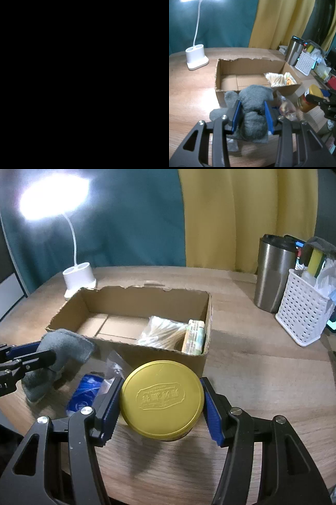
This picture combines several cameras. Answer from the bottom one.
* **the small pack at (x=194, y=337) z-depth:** 19.9 centimeters
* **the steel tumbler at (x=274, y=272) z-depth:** 24.5 centimeters
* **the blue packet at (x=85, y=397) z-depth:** 18.1 centimeters
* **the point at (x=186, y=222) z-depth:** 37.7 centimeters
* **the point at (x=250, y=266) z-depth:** 45.1 centimeters
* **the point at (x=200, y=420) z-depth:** 17.3 centimeters
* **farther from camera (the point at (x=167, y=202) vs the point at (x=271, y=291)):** the point at (x=167, y=202)
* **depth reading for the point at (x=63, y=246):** 49.0 centimeters
